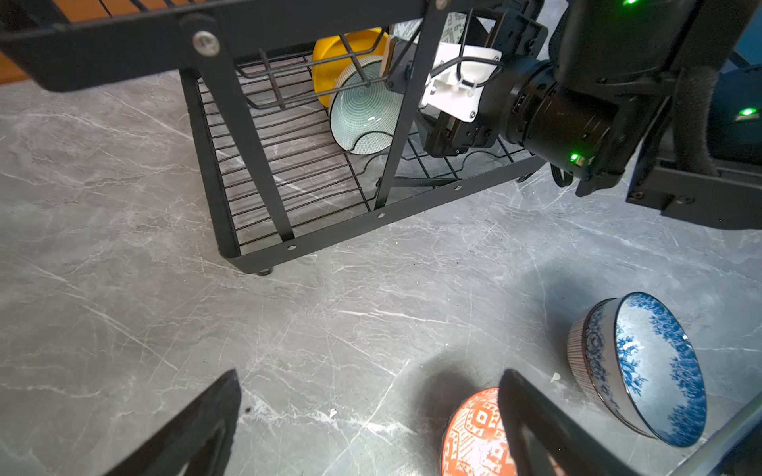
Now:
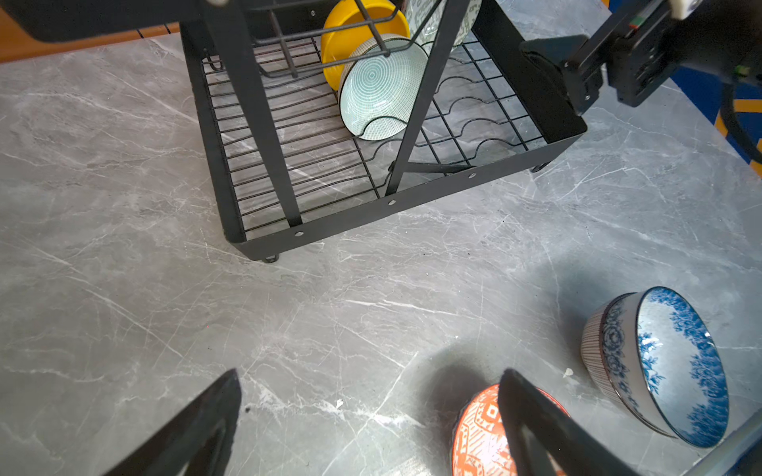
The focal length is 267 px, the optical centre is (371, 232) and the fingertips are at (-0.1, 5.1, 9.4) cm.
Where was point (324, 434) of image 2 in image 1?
[318, 444]
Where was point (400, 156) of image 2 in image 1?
[386, 171]
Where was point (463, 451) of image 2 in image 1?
[454, 457]
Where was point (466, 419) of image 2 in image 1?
[456, 425]
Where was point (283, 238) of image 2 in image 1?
[276, 252]
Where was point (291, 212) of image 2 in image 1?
[283, 226]
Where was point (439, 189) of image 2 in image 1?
[428, 200]
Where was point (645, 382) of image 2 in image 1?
[624, 385]
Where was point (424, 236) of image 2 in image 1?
[414, 246]
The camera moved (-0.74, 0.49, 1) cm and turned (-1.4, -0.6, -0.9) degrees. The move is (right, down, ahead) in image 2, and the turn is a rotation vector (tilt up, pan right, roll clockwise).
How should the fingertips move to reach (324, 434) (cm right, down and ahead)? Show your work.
In image 1: (318, 444)
Lens distortion: small
Without the rotation = (318, 444) rotated by (1.4, 0.6, 0.9) degrees = (319, 432)
Parallax in x = 319 - 324 = -5 px, too small to triangulate
Estimated depth ≈ 25.0 cm
Right of the camera ≈ -4.4 cm
Down from the camera ≈ 17.7 cm
Offset = (right, down, depth) - fingertips = (-4.4, 17.7, 25.0) - (-0.1, 5.1, 9.4) = (-4.3, 12.6, 15.6) cm
If I closed now, would that point be between the fingertips? no
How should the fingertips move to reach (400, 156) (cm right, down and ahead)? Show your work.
In image 1: (386, 171)
Lens distortion: small
Without the rotation = (386, 171) rotated by (1.4, 0.6, 0.9) degrees = (390, 164)
Parallax in x = 390 - 400 = -10 px
Pixels from centre = 390 - 371 = 19 px
Depth = (focal length · move right - pixels from centre · move ahead) / parallax = (267 · (-0.74) - 19 · 1) / (-10) = (-197.58 - 19) / (-10) = -216.58 / (-10) = 21.7 cm
Right of the camera ≈ 2.3 cm
Down from the camera ≈ -5.8 cm
Offset = (right, down, depth) - fingertips = (2.3, -5.8, 21.7) - (-0.1, 5.1, 9.4) = (2.4, -10.9, 12.3) cm
If I closed now, would that point be between the fingertips? no
